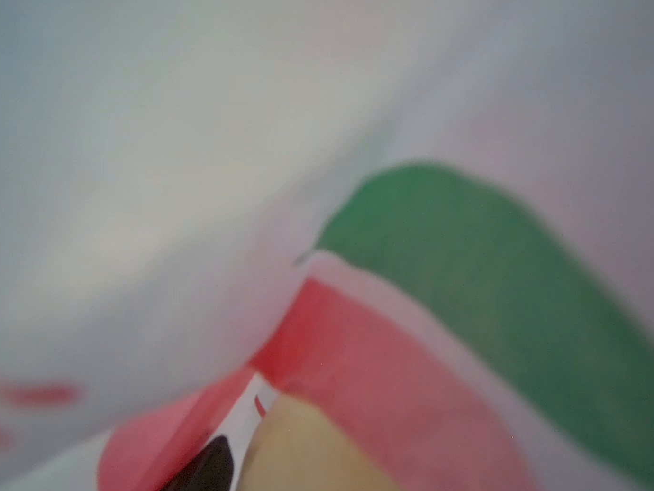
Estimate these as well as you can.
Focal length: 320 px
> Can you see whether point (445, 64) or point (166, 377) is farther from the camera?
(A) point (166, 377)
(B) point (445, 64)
A
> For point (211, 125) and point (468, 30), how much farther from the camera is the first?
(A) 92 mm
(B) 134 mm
A
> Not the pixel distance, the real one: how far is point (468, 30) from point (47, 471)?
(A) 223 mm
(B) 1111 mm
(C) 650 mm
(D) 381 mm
D
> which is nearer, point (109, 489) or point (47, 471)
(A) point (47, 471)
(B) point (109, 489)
B
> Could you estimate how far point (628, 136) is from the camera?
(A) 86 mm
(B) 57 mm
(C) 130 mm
A
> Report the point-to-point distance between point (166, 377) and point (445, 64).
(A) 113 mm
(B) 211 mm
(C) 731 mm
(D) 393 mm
B
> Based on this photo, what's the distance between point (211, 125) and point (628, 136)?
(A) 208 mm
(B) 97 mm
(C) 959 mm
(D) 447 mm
A
